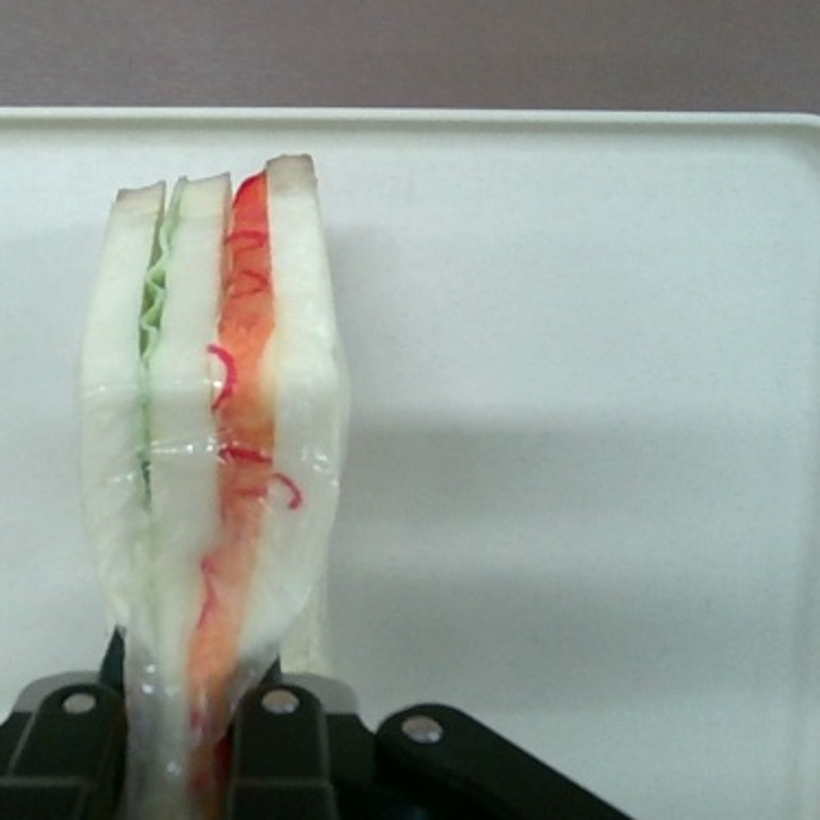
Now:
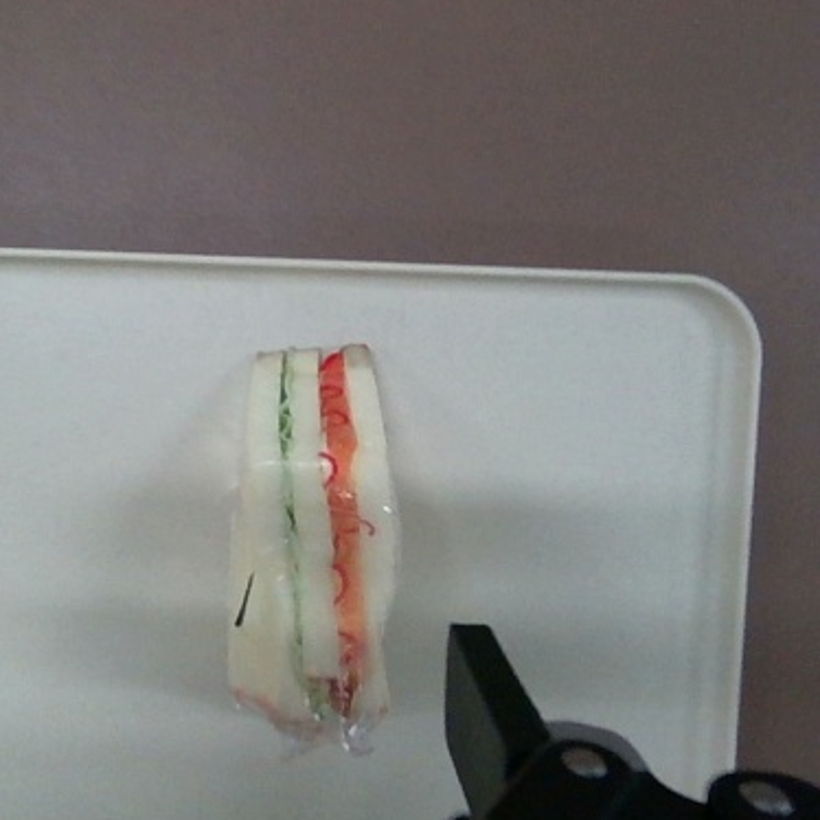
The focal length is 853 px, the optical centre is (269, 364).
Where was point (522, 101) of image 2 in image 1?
out of view
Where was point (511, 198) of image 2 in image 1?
[556, 19]
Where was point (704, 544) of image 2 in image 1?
[818, 479]
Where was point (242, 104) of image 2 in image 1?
out of view
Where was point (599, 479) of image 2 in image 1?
[679, 397]
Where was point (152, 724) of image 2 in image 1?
hidden
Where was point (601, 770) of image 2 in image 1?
on the gripper
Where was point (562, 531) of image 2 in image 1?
[630, 468]
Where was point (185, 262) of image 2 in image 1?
[112, 119]
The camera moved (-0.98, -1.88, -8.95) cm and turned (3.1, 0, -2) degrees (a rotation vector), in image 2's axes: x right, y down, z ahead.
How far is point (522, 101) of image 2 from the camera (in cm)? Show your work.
In image 1: out of view, so can't triangulate
Estimated depth ≈ 34.8 cm
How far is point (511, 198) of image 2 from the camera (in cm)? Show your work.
In image 1: (556, 19)
Lens distortion: small
Without the rotation = (556, 19) rotated by (-3.1, 0, 2) degrees = (561, 82)
Disparity in y = 82 - 198 = -116 px
Pixels from centre = 82 - 364 = -282 px
Depth = (focal length × move down - pixels from centre × move ahead) / disparity = (853 × (-1.88) - (-282) × (-8.95)) / (-116) = (-1603.64 - 2523.9) / (-116) = -4127.54 / (-116) = 35.6 cm
